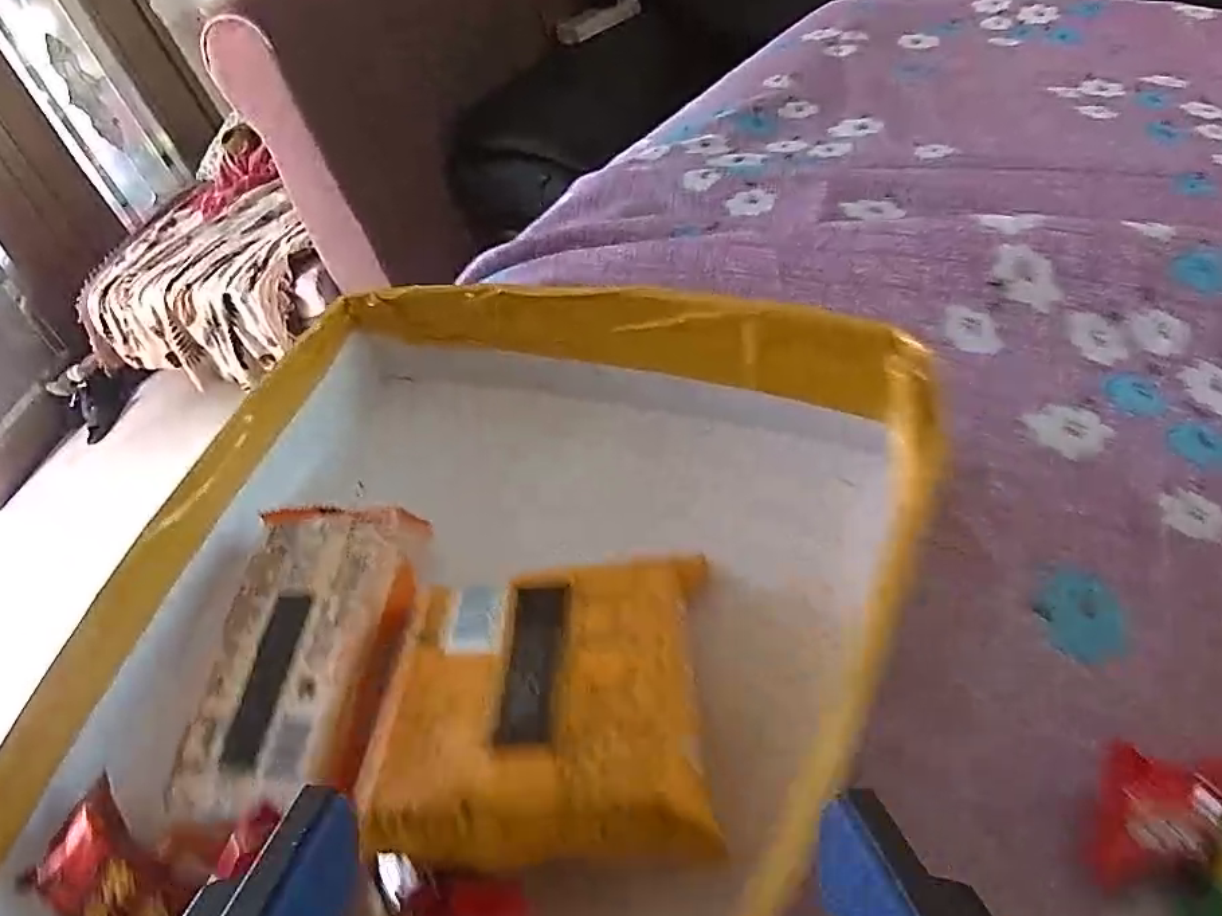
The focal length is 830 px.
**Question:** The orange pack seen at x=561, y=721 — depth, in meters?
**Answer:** Roughly 0.173 meters from the viewpoint.

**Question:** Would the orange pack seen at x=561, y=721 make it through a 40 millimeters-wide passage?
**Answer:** No

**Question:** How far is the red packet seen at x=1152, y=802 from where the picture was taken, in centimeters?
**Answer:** About 14.0 centimeters.

